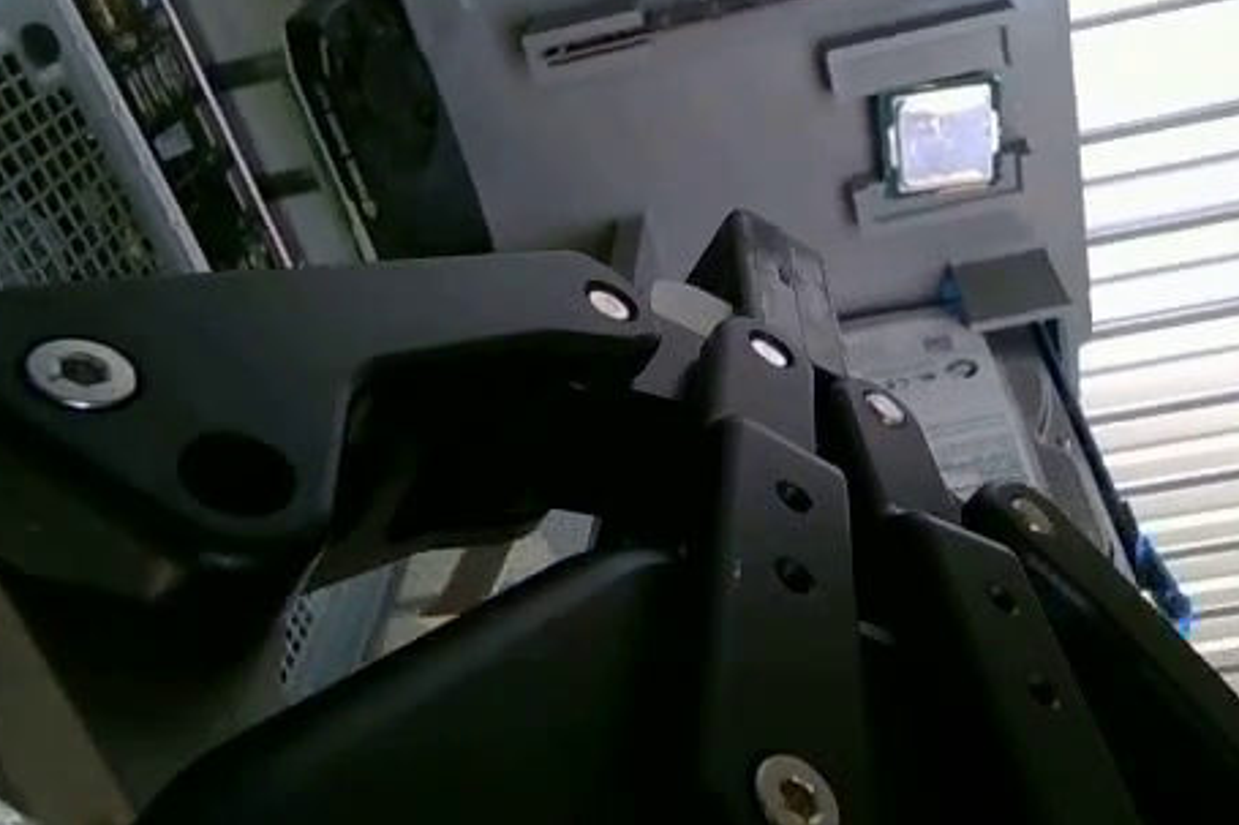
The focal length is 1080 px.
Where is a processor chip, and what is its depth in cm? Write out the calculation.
Location: (943, 129)
Opposite edges: (887, 143), (998, 131)
Apparent span = √((998 - 887)² + (143 - 131)²) = 112 px
True span ≈ 3.4 cm
Distance = focal length × true span / apparent span = 1080 × 3.4 / 112 = 32.8 cm
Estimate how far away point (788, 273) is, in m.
0.15
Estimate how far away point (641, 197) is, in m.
0.36
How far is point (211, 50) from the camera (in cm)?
33.7
